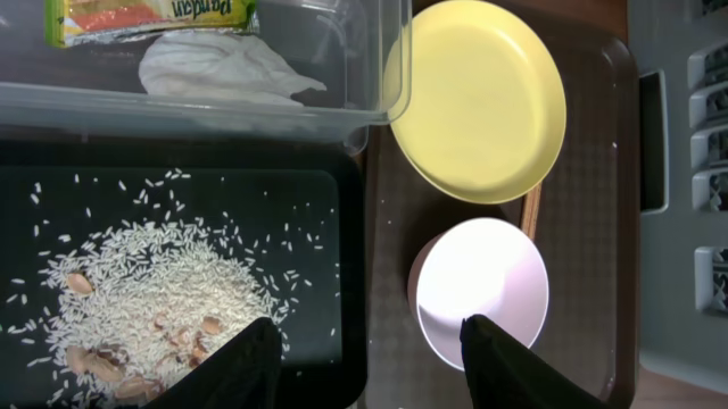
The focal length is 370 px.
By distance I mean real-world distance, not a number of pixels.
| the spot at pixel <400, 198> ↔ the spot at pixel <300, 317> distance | 12.9cm |
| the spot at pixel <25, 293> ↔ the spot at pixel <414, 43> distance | 34.5cm |
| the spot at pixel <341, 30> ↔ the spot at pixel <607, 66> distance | 30.2cm |
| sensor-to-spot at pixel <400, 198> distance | 32.3cm |
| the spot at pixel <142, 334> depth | 25.6cm |
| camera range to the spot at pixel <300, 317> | 29.1cm |
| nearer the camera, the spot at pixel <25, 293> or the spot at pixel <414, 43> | the spot at pixel <25, 293> |
